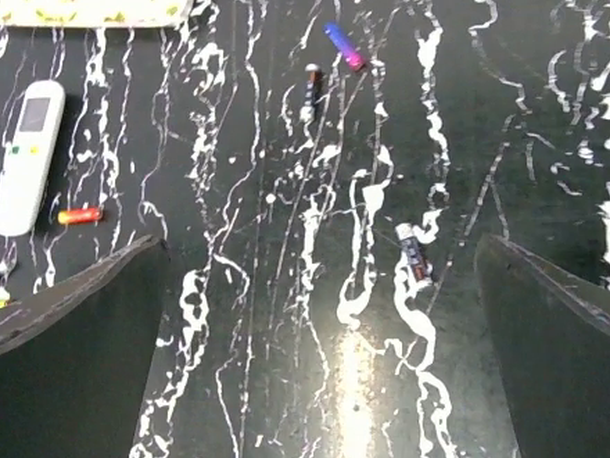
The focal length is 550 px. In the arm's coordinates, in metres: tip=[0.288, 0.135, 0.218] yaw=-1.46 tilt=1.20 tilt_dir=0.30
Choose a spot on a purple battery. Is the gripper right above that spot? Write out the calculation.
Purple battery: pixel (332, 29)
Spot straight below the gripper: (471, 300)
Offset right in the picture: about -0.083 m
Offset up in the picture: about 0.198 m
Picture right, in the arm's axes = (cos(yaw), sin(yaw)) = (cos(-1.46), sin(-1.46)) = (0.111, -0.994)
Picture up, in the arm's axes = (-sin(yaw), cos(yaw)) = (0.994, 0.111)
Move = offset right * picture right + offset up * picture up = -0.083 * (0.111, -0.994) + 0.198 * (0.994, 0.111) = (0.188, 0.104) m
Target = tip + move = (0.288, 0.135) + (0.188, 0.104) = (0.476, 0.239) m
Length of the move = sqrt(0.188^2 + 0.104^2) = 0.215 m
Lined up (within 0.02 m)? 0.215 >= 0.02, so no
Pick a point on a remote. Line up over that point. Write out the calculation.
Remote: pixel (31, 150)
Spot straight below the gripper: (471, 300)
Offset right in the picture: about -0.376 m
Offset up in the picture: about 0.144 m
Picture right, in the arm's axes = (cos(yaw), sin(yaw)) = (cos(-1.46), sin(-1.46)) = (0.111, -0.994)
Picture up, in the arm's axes = (-sin(yaw), cos(yaw)) = (0.994, 0.111)
Move = offset right * picture right + offset up * picture up = -0.376 * (0.111, -0.994) + 0.144 * (0.994, 0.111) = (0.101, 0.390) m
Target = tip + move = (0.288, 0.135) + (0.101, 0.390) = (0.389, 0.525) m
Length of the move = sqrt(0.101^2 + 0.390^2) = 0.403 m
Lined up before the move (within 0.02 m)? 0.403 >= 0.02, so no
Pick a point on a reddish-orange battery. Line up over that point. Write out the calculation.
Reddish-orange battery: pixel (86, 215)
Spot straight below the gripper: (471, 300)
Offset right in the picture: about -0.316 m
Offset up in the picture: about 0.081 m
Picture right, in the arm's axes = (cos(yaw), sin(yaw)) = (cos(-1.46), sin(-1.46)) = (0.111, -0.994)
Picture up, in the arm's axes = (-sin(yaw), cos(yaw)) = (0.994, 0.111)
Move = offset right * picture right + offset up * picture up = -0.316 * (0.111, -0.994) + 0.081 * (0.994, 0.111) = (0.045, 0.323) m
Target = tip + move = (0.288, 0.135) + (0.045, 0.323) = (0.333, 0.458) m
Length of the move = sqrt(0.045^2 + 0.323^2) = 0.326 m
Lined up before the move (within 0.02 m)? 0.326 >= 0.02, so no
